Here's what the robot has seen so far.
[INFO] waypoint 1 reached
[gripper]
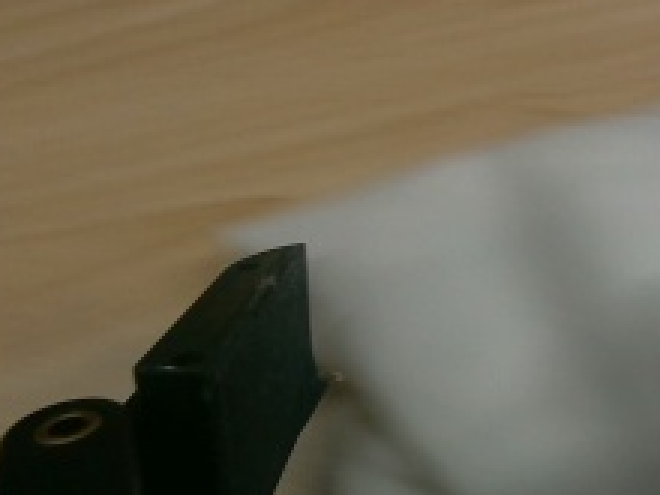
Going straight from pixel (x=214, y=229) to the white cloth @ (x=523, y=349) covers 7.9 cm.
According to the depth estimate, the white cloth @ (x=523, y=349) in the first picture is 14.1 cm from the camera.
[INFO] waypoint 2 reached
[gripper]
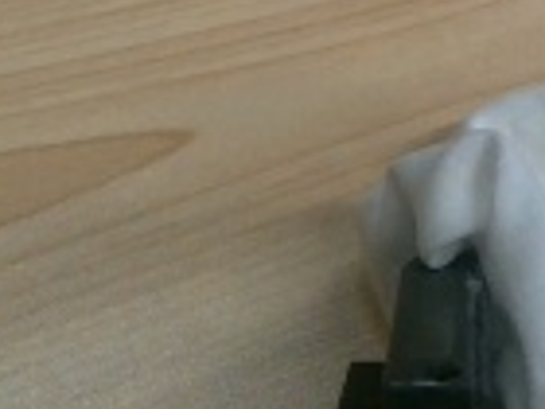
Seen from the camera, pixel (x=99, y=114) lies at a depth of 12.8 cm.
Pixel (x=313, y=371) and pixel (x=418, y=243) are 2.3 cm apart.
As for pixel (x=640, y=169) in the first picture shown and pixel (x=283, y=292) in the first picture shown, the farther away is pixel (x=640, y=169) in the first picture shown.
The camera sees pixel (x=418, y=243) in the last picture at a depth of 10.0 cm.
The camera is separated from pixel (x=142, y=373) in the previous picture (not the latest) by 7.5 cm.
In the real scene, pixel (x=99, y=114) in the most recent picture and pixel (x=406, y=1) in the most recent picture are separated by 5.3 cm, point to point.
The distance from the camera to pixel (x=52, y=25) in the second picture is 13.6 cm.
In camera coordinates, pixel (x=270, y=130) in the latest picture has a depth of 12.6 cm.
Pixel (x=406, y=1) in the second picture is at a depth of 14.2 cm.
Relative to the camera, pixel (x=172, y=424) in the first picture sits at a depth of 7.5 cm.
